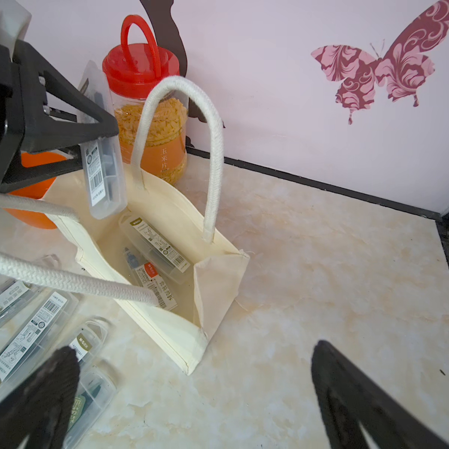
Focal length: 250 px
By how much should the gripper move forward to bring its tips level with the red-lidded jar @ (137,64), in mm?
I'd say 333 millimetres.
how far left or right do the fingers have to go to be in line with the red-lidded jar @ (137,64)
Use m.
It's 0.082 metres left.
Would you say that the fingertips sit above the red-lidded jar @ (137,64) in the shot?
No.
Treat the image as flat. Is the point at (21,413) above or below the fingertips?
In the image, the point at (21,413) is below the fingertips.
